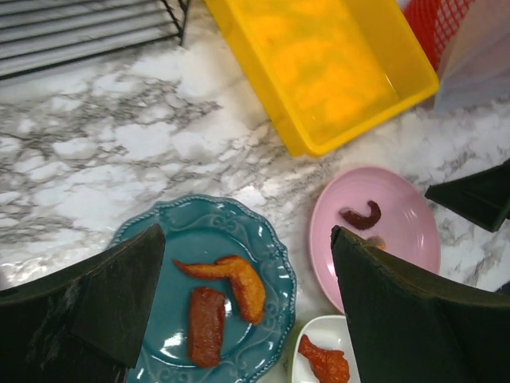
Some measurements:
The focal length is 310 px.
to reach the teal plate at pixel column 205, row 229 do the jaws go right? no
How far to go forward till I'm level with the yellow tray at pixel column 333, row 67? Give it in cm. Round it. Along the gripper's pointing direction, the yellow tray at pixel column 333, row 67 lies ahead of the fingertips by 35 centimetres.
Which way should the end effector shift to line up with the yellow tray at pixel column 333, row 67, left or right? To grasp the yellow tray at pixel column 333, row 67, the jaws have to slide right.
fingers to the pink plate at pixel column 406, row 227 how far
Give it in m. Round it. Measured at the fingertips, my distance to the pink plate at pixel column 406, row 227 is 0.37 metres.
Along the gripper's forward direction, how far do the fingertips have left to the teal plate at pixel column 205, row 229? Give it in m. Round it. Measured along the approach axis, the fingertips are short of the teal plate at pixel column 205, row 229 by 0.10 metres.
